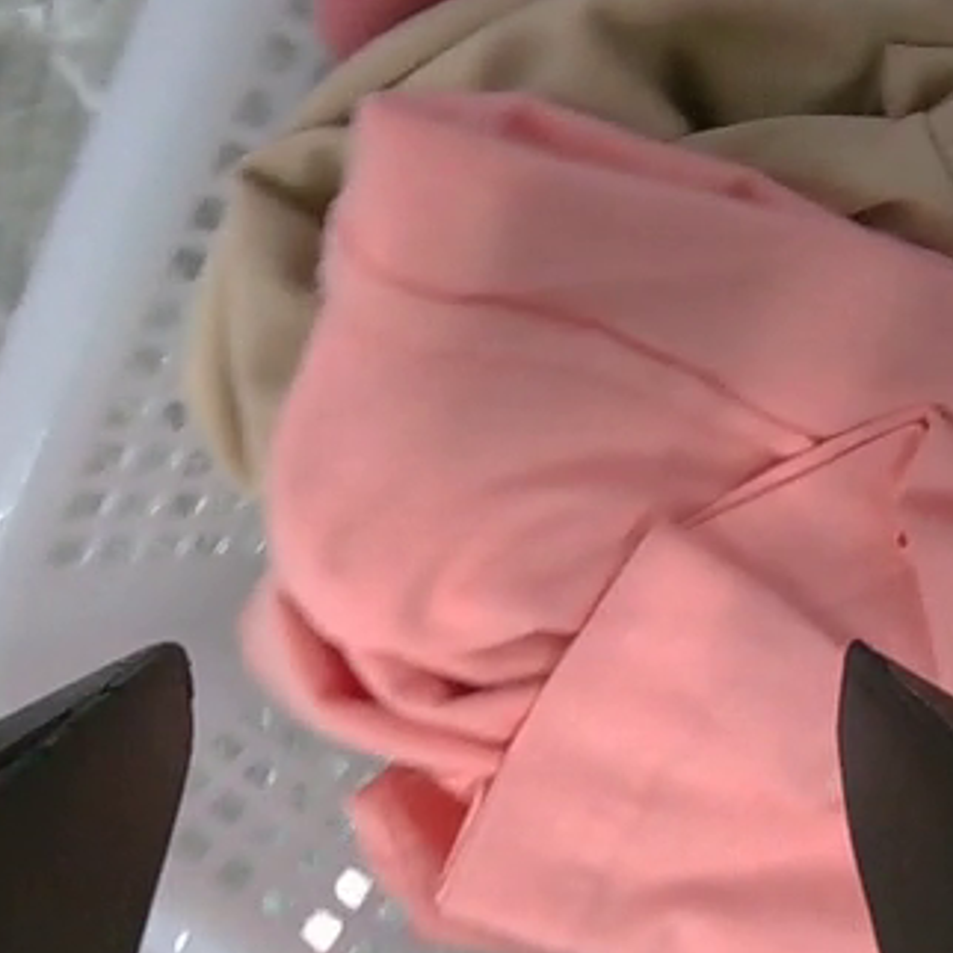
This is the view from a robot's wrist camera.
Q1. Does the pink cloth @ (640, 436) lie on the left-hand or right-hand side of the gripper? Use a full sentence.
A1. To line up with the pink cloth @ (640, 436), the gripper must shift right.

Q2. In the direction the gripper is pointing, how far off is the pink cloth @ (640, 436)? Answer in cm. A rough figure will do. Use a full sentence.
A2. Projected onto the approach axis, the distance from the fingertips to the pink cloth @ (640, 436) comes to 5 centimetres.

